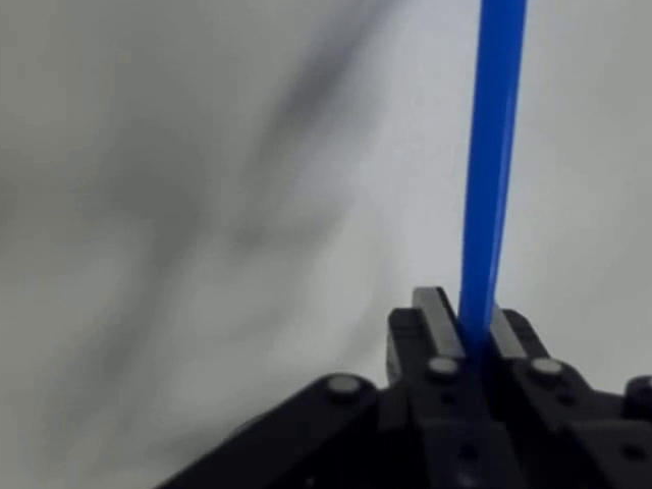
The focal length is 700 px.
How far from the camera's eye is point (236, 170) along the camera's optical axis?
15.3cm

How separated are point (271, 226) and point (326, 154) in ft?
0.083

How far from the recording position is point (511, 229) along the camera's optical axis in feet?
0.685

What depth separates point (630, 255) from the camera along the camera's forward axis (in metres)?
0.247

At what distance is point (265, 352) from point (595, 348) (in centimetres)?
16.5

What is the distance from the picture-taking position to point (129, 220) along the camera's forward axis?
0.155 meters

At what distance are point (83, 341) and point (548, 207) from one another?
13.7 centimetres

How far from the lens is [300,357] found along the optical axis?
231 mm

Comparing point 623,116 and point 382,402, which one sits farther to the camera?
point 623,116

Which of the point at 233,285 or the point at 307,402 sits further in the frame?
the point at 233,285

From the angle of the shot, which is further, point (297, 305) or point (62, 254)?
point (297, 305)

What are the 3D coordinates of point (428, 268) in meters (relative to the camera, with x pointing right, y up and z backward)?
(0.031, -0.007, -0.211)

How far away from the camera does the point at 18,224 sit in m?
0.146

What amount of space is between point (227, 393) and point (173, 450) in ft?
0.136

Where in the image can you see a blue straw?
(496,77)

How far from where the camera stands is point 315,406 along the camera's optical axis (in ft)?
0.373

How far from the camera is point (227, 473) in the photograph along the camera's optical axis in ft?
0.318

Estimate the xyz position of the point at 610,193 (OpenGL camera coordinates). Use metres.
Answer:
(0.085, 0.015, -0.210)
